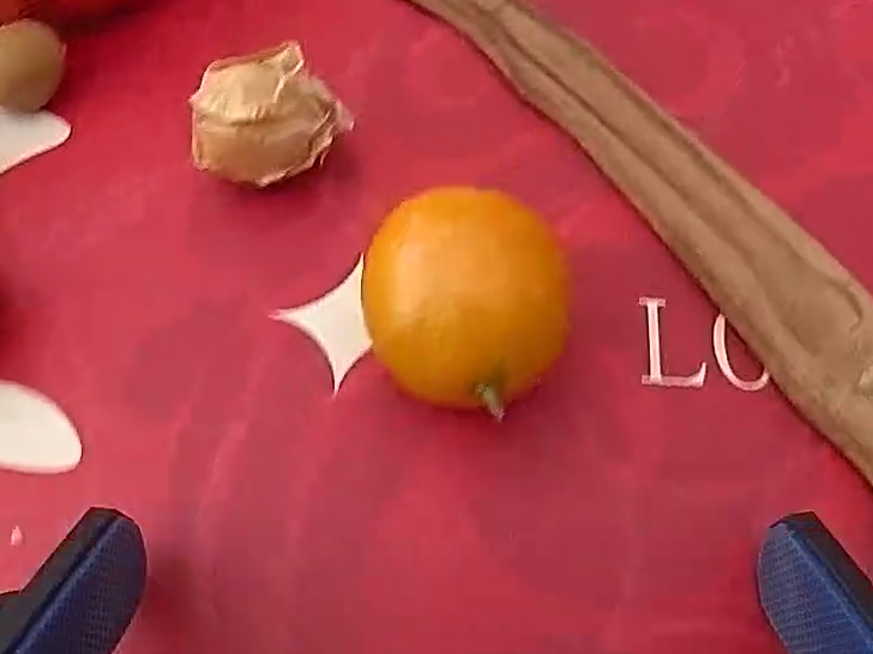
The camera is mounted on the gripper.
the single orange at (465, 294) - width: 3 cm.
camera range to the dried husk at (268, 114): 14 cm.
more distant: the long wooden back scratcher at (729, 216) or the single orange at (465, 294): The long wooden back scratcher.
